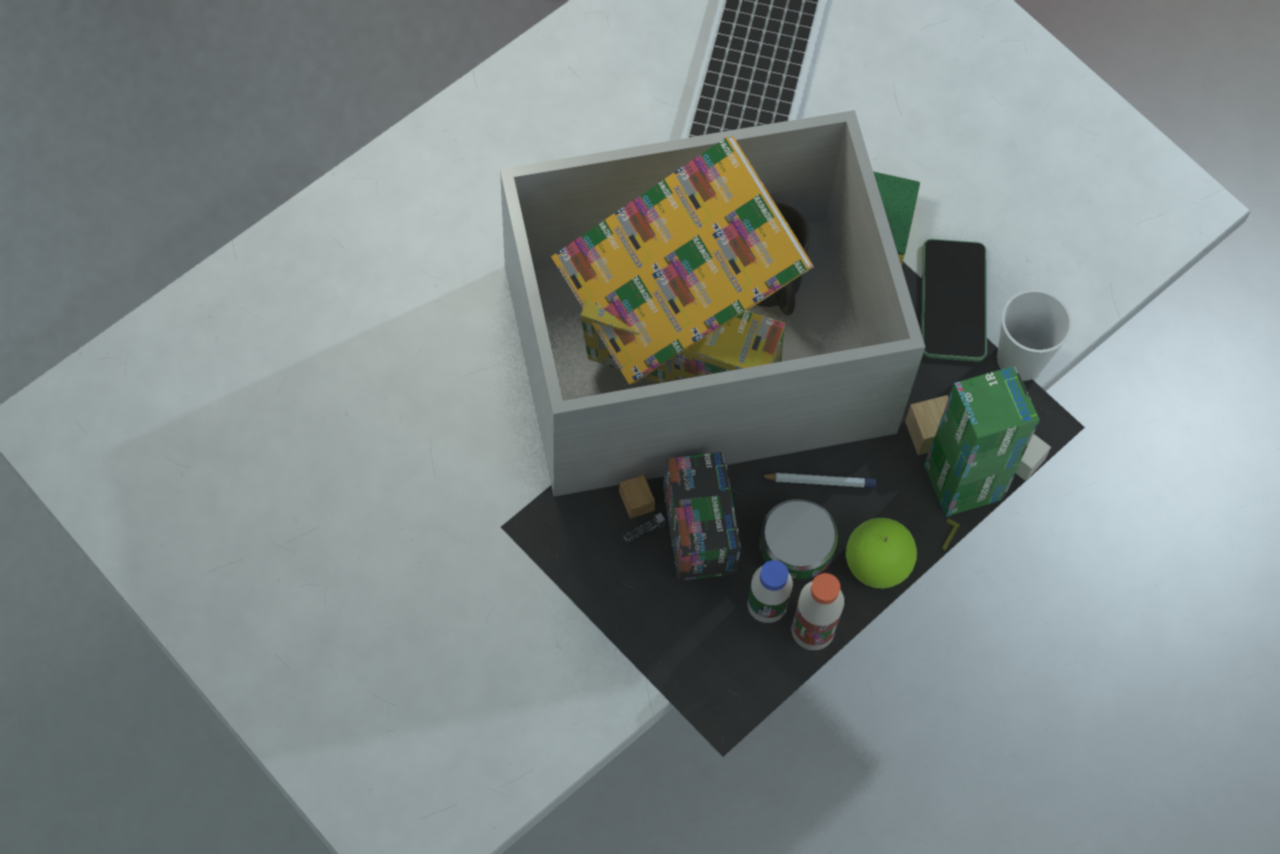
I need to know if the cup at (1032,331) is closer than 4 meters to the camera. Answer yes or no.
Yes
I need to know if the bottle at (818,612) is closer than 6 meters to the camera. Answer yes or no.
Yes
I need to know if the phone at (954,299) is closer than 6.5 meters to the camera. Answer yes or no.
Yes
